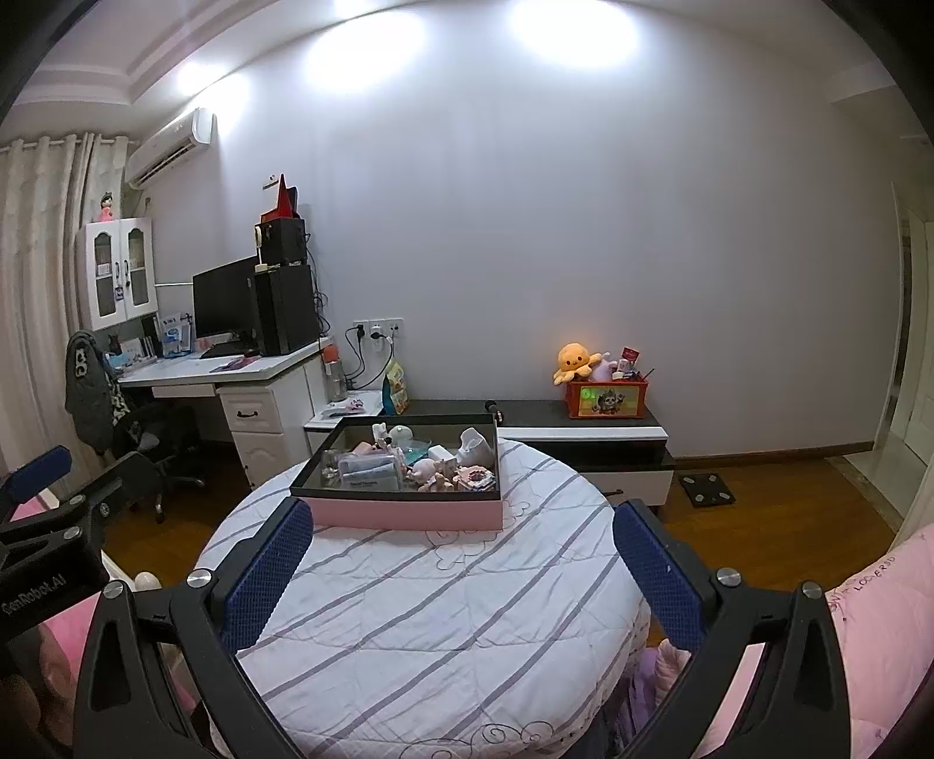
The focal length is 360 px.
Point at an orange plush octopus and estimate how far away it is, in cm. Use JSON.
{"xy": [575, 362], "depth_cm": 139.3}
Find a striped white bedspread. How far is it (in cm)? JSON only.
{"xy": [400, 644], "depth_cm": 28.0}
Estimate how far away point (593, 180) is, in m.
1.264
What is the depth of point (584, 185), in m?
1.281
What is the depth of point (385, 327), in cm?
163.2
